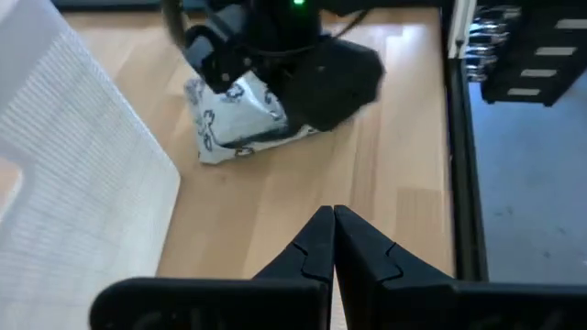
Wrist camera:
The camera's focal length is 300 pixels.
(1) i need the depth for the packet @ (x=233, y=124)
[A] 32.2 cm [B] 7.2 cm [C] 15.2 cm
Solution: [A]
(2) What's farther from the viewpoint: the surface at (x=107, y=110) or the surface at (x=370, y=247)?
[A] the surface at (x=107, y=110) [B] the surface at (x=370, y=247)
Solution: [A]
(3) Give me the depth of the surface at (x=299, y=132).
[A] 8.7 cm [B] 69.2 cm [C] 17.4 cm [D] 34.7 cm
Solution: [D]
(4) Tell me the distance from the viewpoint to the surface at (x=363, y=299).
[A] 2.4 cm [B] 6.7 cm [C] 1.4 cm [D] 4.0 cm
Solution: [B]
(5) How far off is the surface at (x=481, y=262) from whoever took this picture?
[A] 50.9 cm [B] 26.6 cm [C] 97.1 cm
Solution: [B]
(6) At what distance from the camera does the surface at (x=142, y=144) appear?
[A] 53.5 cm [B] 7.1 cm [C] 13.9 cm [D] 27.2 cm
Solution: [D]
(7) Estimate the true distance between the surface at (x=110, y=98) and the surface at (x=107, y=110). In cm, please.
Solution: 1.0 cm
